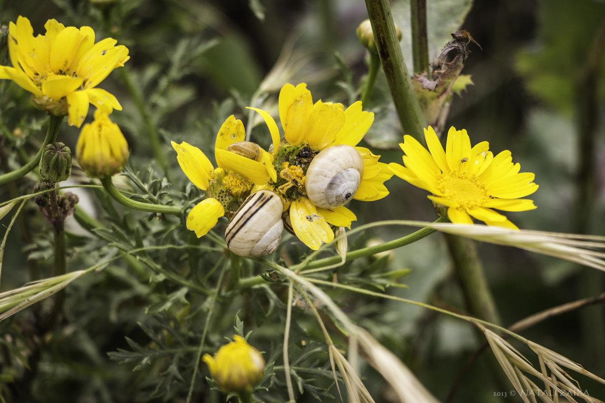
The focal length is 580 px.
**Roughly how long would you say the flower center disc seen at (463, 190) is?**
Approximately 13 mm

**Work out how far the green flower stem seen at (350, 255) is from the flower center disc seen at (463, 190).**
Approximately 33 mm

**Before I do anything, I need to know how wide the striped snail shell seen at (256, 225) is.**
Approximately 17 mm

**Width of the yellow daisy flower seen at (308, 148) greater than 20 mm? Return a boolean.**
True

